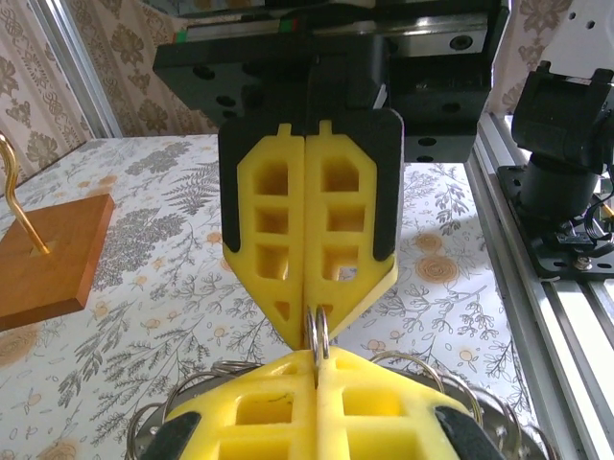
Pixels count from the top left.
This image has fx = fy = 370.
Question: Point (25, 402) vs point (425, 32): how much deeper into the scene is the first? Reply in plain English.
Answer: Around 18.9 centimeters deeper.

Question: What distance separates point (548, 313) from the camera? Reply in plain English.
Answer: 30.3 centimeters, roughly.

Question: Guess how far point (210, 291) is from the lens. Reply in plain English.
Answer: Close to 36.8 centimeters.

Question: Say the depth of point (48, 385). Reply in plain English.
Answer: That's 30.0 centimeters.

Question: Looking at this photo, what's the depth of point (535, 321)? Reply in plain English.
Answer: It's about 30.1 centimeters away.

